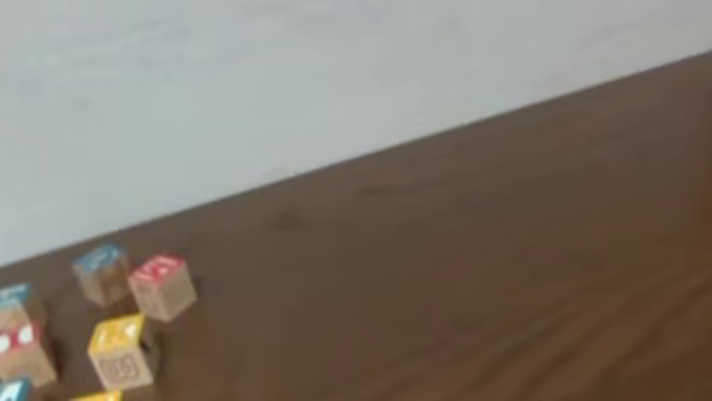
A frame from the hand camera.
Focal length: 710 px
[request] What's the camera depth reading for the spot at pixel <309, 369>?
[reply] around 39.5 centimeters
[request] What's the camera depth reading for the spot at pixel <53, 296>?
[reply] around 52.6 centimeters
[request] What's the camera depth reading for the spot at pixel <494, 163>?
[reply] around 60.1 centimeters
[request] What's the camera depth reading for the spot at pixel <347, 180>?
[reply] around 62.2 centimeters
[request] What's the camera depth reading for the spot at pixel <112, 202>?
[reply] around 60.6 centimeters
